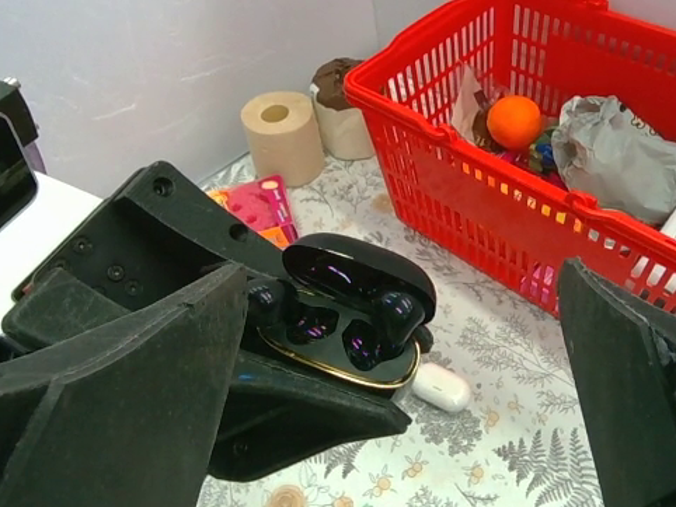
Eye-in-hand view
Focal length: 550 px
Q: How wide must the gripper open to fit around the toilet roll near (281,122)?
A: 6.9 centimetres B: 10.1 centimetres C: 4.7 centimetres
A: B: 10.1 centimetres
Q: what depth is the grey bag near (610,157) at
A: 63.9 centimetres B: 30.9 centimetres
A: A: 63.9 centimetres
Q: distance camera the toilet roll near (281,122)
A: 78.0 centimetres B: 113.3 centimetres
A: A: 78.0 centimetres
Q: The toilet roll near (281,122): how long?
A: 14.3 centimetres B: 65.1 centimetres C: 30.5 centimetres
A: A: 14.3 centimetres
